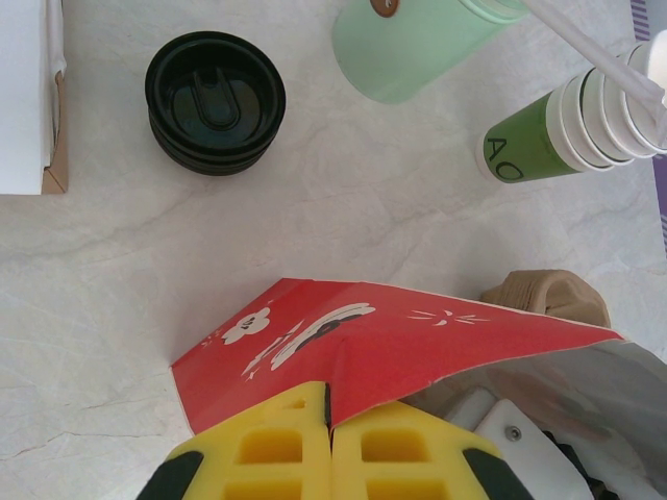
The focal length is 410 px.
Find the real distance, not the image one, between the spot at pixel 307,204 and the white box near 27,94. Use centimetres. Use a full sentence. Answer: The segment joining the spot at pixel 307,204 and the white box near 27,94 has a length of 20.2 centimetres.
What distance separates the spot at pixel 307,204 from the camera? Use centimetres. Use a full sentence. Answer: From the look of it, the spot at pixel 307,204 is 35.2 centimetres from the camera.
Could you check which is nearer to the camera, the white box near 27,94 or the spot at pixel 236,463? Use a full sentence. Answer: Of the two, the white box near 27,94 and the spot at pixel 236,463, the one nearest the camera is the spot at pixel 236,463.
What's the distance from my viewpoint to the spot at pixel 258,250? Use centimetres. Use a full sentence. Answer: The camera's distance to the spot at pixel 258,250 comes out to 33.0 centimetres.
How much distance separates the camera from the spot at pixel 68,461? Use centimetres. Use a full sentence. Answer: The spot at pixel 68,461 is at a depth of 26.4 centimetres.
